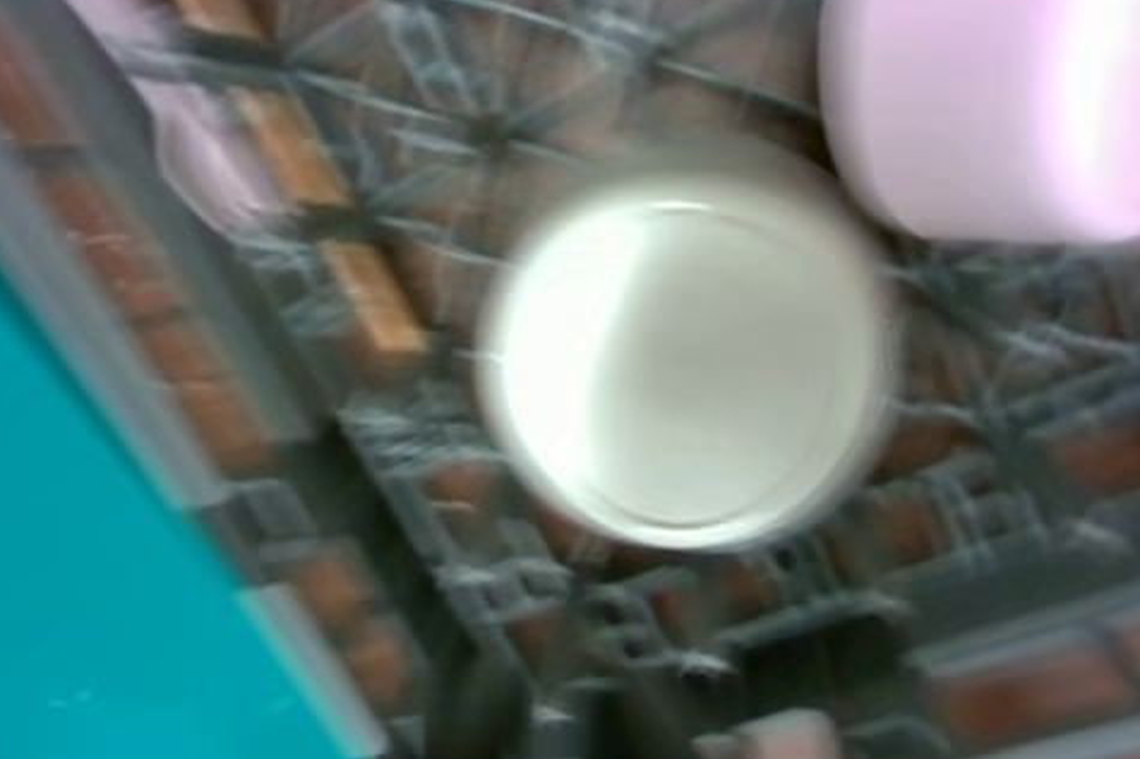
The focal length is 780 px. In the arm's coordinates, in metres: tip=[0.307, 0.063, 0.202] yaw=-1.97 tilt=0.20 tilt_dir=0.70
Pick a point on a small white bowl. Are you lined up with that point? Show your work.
Small white bowl: pixel (687, 325)
Going straight down, the gripper lands at: (638, 413)
Error right in the image ≈ 0.011 m
Error up in the image ≈ 0.023 m
Image right, in the arm's axes = (cos(yaw), sin(yaw)) = (cos(-1.97), sin(-1.97)) = (-0.389, -0.921)
Image up, in the arm's axes = (-sin(yaw), cos(yaw)) = (0.921, -0.389)
Move = error right · image right + error up · image up = 0.011 · (-0.389, -0.921) + 0.023 · (0.921, -0.389) = (0.017, -0.019) m
Goal = tip + move = (0.307, 0.063) + (0.017, -0.019) = (0.324, 0.044) m
Length of the move = √(0.017² + (-0.019)²) = 0.025 m
Lined up (within 0.02 m)? 0.025 ≥ 0.02, so no
